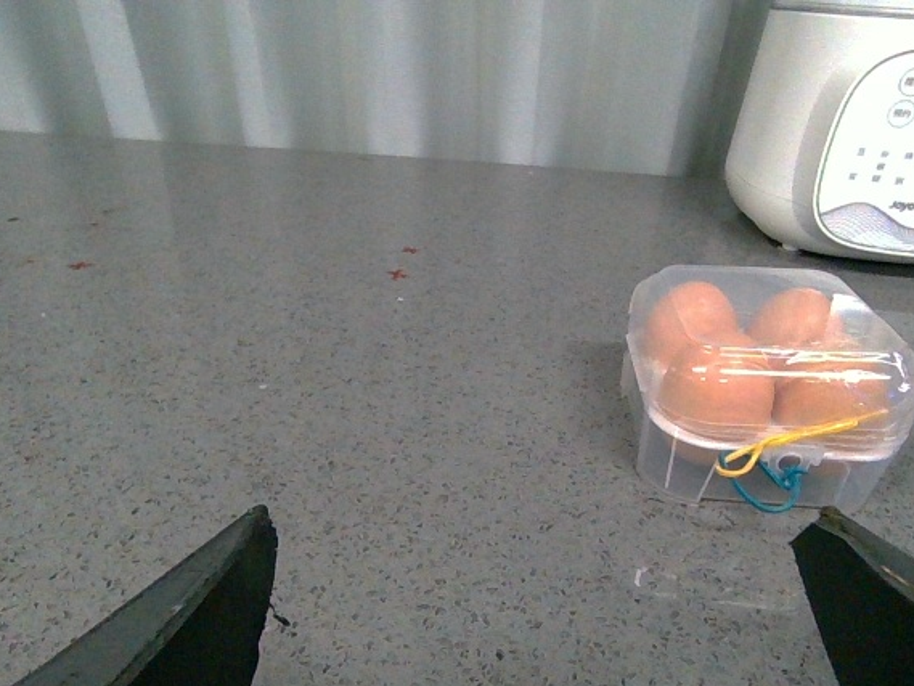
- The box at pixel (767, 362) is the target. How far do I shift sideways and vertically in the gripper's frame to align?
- right: 10.0 cm, down: 4.1 cm
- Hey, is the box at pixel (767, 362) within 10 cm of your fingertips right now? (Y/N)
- N
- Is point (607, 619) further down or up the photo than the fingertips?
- down
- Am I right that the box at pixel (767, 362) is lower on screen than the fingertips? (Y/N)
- N
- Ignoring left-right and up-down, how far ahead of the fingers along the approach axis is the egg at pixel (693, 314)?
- around 18.0 cm
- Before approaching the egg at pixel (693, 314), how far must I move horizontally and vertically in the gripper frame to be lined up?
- right: 8.4 cm, down: 3.9 cm
